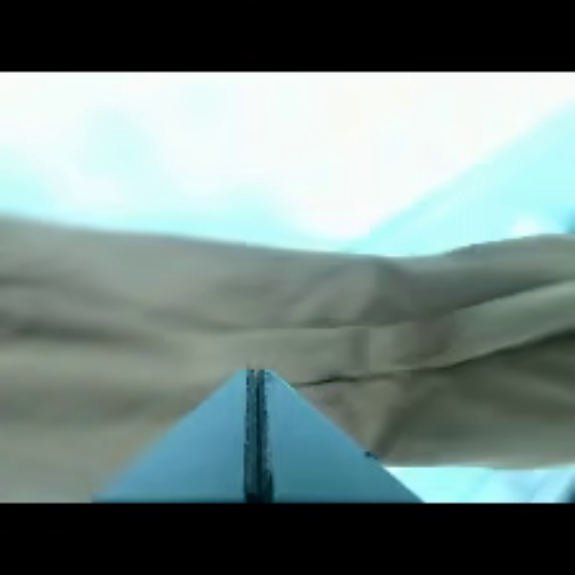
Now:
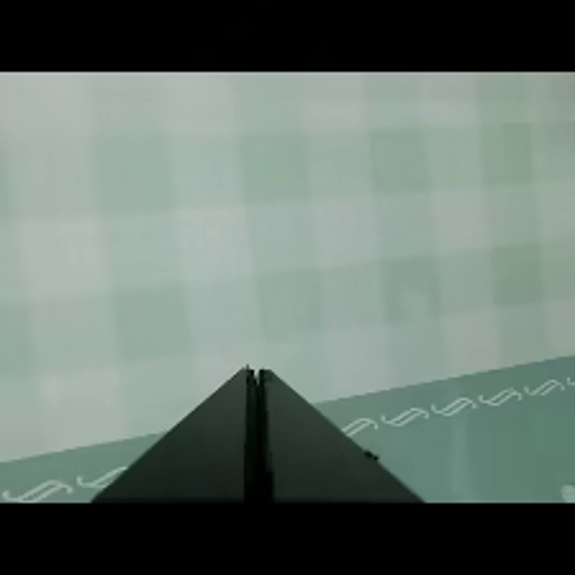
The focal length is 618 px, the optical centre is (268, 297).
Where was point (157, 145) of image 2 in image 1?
out of view
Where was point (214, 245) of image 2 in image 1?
out of view
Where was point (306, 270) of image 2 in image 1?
out of view
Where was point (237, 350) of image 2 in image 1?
out of view
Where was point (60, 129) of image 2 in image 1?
out of view
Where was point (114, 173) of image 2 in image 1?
out of view
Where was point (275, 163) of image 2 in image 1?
out of view
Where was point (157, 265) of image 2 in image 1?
out of view
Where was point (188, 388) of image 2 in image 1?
out of view
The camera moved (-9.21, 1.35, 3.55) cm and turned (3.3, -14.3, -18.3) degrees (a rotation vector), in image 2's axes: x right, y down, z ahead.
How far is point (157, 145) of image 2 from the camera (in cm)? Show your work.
Match in image 1: out of view, so can't triangulate
Depth ≈ 31.7 cm
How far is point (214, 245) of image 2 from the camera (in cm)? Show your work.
Match in image 1: out of view, so can't triangulate
Depth ≈ 32.8 cm
